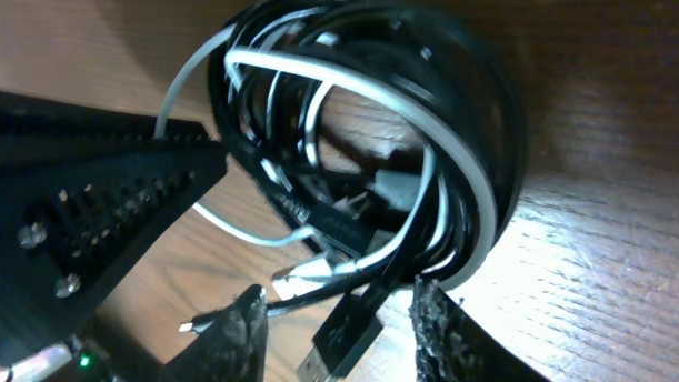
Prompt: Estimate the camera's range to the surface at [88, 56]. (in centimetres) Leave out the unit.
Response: 19.4

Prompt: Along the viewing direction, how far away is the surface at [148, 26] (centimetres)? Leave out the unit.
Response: 15.7

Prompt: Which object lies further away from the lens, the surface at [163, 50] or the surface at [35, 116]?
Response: surface at [163, 50]

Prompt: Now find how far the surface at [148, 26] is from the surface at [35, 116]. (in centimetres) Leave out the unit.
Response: 7.2

